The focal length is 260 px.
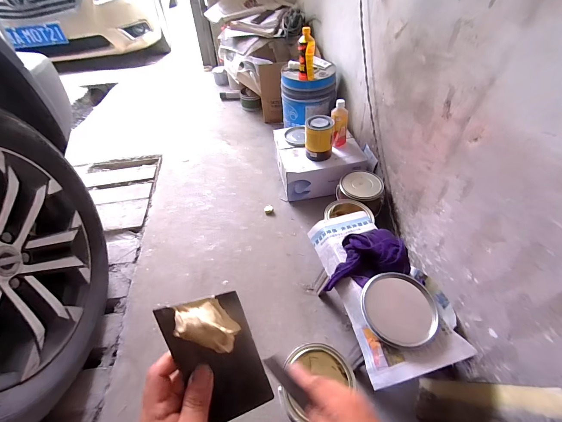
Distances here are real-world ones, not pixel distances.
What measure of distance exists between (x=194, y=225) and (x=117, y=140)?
990mm

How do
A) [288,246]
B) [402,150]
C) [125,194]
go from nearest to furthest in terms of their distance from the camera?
[402,150]
[288,246]
[125,194]

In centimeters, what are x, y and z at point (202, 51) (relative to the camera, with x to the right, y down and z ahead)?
(-69.7, -142.4, 232.6)

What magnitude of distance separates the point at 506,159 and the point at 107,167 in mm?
1656

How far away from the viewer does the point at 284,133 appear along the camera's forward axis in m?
1.200

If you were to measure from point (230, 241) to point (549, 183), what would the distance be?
878mm

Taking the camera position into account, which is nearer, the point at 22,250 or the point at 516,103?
the point at 516,103

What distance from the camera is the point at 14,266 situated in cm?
60.8

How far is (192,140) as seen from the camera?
5.134 ft

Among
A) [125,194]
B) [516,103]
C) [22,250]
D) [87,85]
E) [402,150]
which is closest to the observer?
[516,103]

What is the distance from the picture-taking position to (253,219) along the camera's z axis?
1088 millimetres

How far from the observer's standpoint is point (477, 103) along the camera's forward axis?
548 mm

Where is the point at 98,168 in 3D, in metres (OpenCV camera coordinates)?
(-0.983, -0.231, 1.404)

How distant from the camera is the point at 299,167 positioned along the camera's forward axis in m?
1.047

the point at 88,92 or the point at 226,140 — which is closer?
the point at 226,140

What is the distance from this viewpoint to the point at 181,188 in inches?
48.65

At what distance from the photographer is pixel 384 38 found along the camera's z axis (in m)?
0.857

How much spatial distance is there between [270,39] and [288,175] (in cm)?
109.3

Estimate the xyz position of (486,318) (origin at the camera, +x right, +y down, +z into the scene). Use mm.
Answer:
(477, 250, 603)

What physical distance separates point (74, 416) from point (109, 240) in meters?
0.574

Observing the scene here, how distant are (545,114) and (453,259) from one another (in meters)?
0.388

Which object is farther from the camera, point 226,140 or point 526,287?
point 226,140

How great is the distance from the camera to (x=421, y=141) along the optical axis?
29.31 inches
